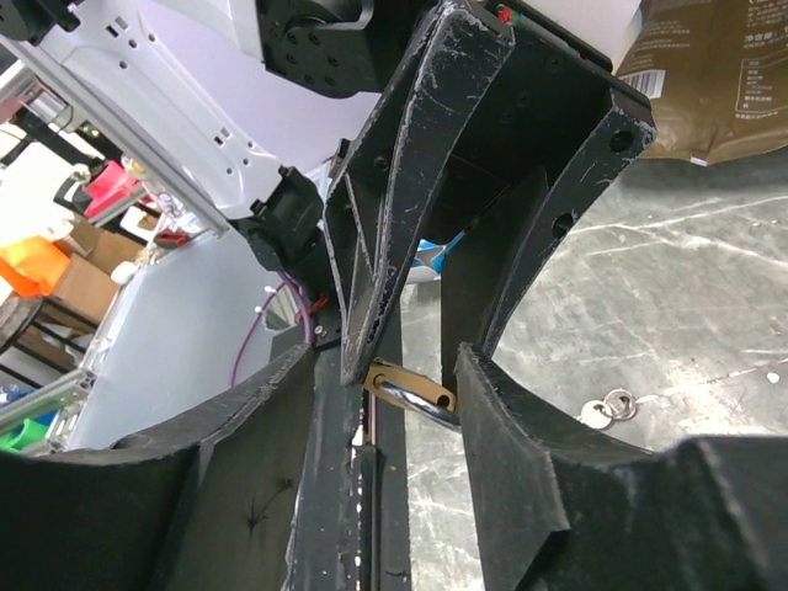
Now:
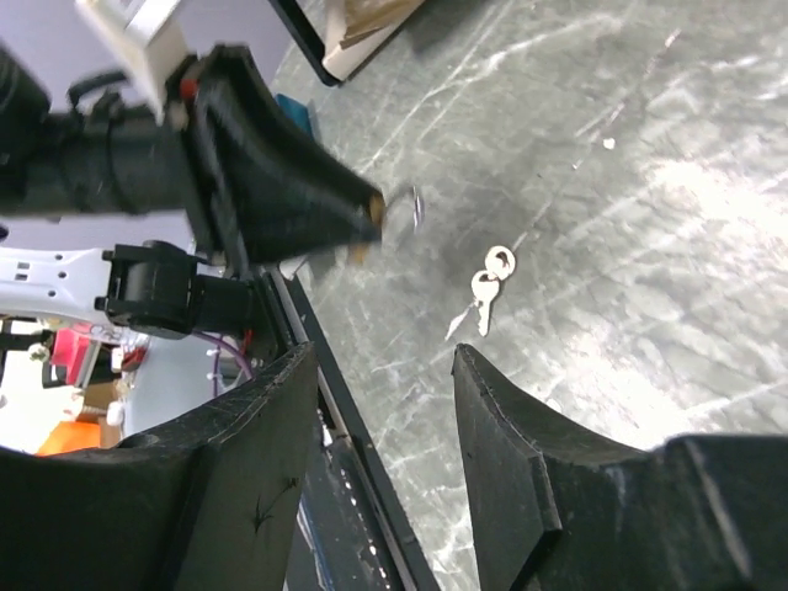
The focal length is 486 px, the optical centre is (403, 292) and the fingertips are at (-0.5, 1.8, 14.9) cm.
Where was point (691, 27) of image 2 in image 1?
out of view
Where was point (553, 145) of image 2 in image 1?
[718, 344]
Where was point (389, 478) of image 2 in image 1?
[408, 510]
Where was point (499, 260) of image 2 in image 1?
[620, 402]
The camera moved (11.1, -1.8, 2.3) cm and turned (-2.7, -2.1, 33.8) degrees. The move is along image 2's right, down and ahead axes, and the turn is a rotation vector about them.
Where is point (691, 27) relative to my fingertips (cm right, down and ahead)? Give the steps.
Match in image 1: out of view, so can't triangulate
Estimated depth ≈ 23.5 cm
Right of the camera ≈ 14.2 cm
Down from the camera ≈ -13.0 cm
Offset = (right, down, depth) − fingertips = (14.2, -13.0, 23.5) − (-0.5, 1.8, 14.9) = (14.7, -14.8, 8.6) cm
Between the fingers? no
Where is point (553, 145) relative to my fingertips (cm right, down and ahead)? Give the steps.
Match in image 1: (718, 344)
Lens distortion: small
With the camera's turn undone = (718, 344) rotated by (2.7, 2.1, -33.8) degrees = (713, 129)
Parallax in x = 713 − 553 = 160 px
Pixels from centre = 713 − 403 = 310 px
Depth = (focal length × move right − pixels from centre × move ahead) ÷ parallax = (486 × 11.1 − 310 × 2.3) ÷ 160 = (5394.6 − 713) ÷ 160 = 4681.6 ÷ 160 = 29.3 cm
Right of the camera = (x − centre x) × depth ÷ focal length = (553 − 403) × 29.3 ÷ 486 = 9.0 cm
Down from the camera = (y − centre y) × depth ÷ focal length = (145 − 292) × 29.3 ÷ 486 = -8.9 cm
Offset = (right, down, depth) − fingertips = (9.0, -8.9, 29.3) − (-0.5, 1.8, 14.9) = (9.5, -10.7, 14.4) cm
Between the fingers? no
